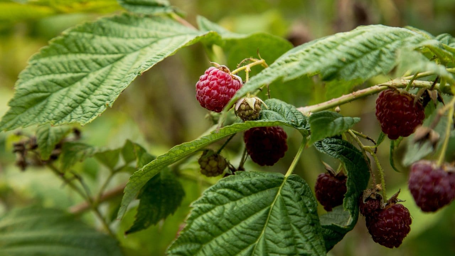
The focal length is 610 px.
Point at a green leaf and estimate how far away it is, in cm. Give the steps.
Pixel: (341, 56)
Edges: (229, 103), (436, 41)
Size in pixels = √((436 − 229)² + (103 − 41)²) = 216 px
True size ≈ 7.0 cm
Depth = focal length × true size / size in pixels = 610 × 7.0 / 216 = 19.8 cm
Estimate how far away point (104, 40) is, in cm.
25.9
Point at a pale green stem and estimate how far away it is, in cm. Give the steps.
Pixel: (364, 94)
Edges: (297, 108), (438, 84)
Size in pixels = √((438 − 297)² + (108 − 84)²) = 143 px
True size ≈ 5.3 cm
Depth = focal length × true size / size in pixels = 610 × 5.3 / 143 = 22.6 cm
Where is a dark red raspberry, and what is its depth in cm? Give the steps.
Pixel: (398, 113)
Edges: (379, 93), (414, 130)
Size in pixels = √((414 − 379)² + (130 − 93)²) = 51 px
True size ≈ 1.7 cm
Depth = focal length × true size / size in pixels = 610 × 1.7 / 51 = 20.3 cm
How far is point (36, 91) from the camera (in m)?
0.238
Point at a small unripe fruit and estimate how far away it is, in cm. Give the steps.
Pixel: (212, 163)
Edges: (199, 157), (224, 170)
Size in pixels = √((224 − 199)² + (170 − 157)²) = 28 px
True size ≈ 1.1 cm
Depth = focal length × true size / size in pixels = 610 × 1.1 / 28 = 24.0 cm
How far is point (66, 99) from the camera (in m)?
0.238
